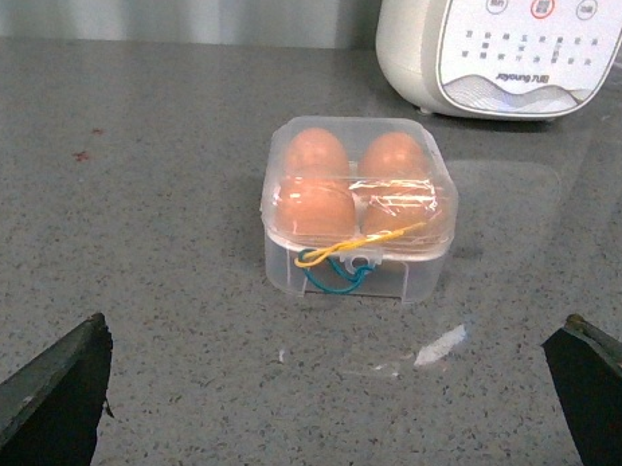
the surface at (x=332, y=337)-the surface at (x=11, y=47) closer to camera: The surface at (x=332, y=337).
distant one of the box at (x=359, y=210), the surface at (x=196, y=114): The surface at (x=196, y=114).
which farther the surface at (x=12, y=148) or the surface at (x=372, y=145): The surface at (x=12, y=148).
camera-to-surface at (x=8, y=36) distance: 66 cm.
